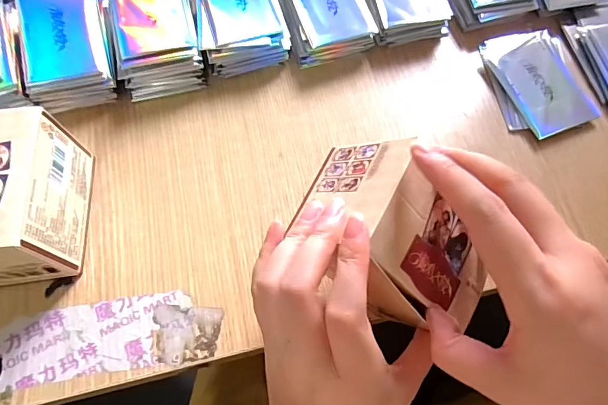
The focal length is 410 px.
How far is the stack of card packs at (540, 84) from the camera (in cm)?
35.4
